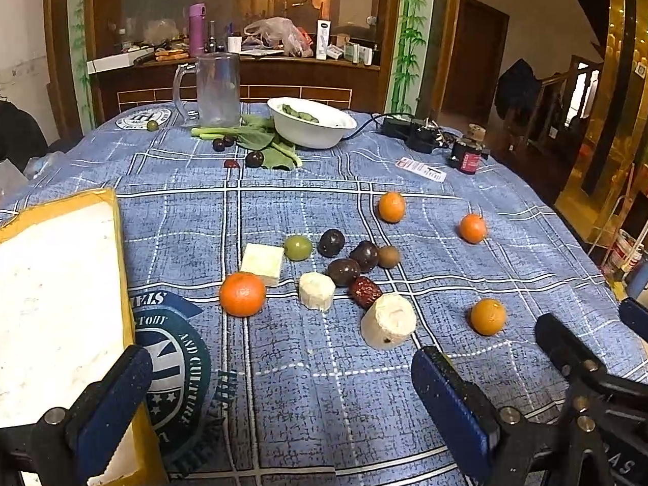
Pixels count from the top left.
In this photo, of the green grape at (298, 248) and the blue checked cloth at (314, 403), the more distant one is the green grape.
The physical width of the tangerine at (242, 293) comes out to 3.5 cm.
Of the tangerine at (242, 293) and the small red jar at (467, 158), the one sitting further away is the small red jar.
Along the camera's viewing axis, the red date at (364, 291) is 24.3 cm out.
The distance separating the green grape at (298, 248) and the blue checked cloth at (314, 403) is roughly 14.2 cm.
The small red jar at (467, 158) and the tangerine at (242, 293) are 48.8 cm apart.
